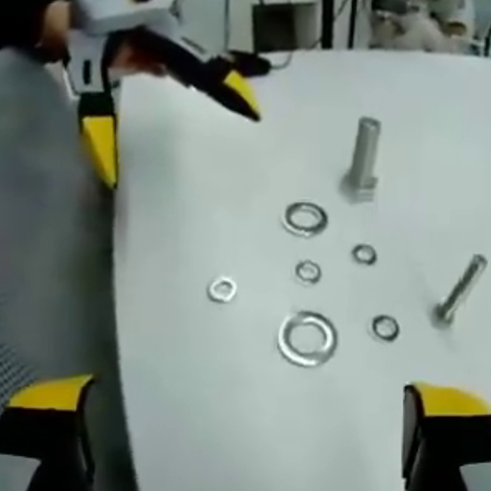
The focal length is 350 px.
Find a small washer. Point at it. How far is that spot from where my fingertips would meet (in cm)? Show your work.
Where the fingertips would meet: at (246, 395), depth ≈ 12.5 cm
Small washer: at (306, 219), depth ≈ 26.7 cm
Forward = object depth − fingertip depth = 26.7 − 12.5 = 14.2 cm
Right of the fingertips ≈ 5.0 cm
Down from the fingertips ≈ -7.3 cm
Straight-line distance = √(forward² + right² + down²) = √(14.2² + 5.0² + (-7.3)²) = 16.7 cm
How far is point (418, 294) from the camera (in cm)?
21.2
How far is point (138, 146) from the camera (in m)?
0.362
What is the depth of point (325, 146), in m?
0.341
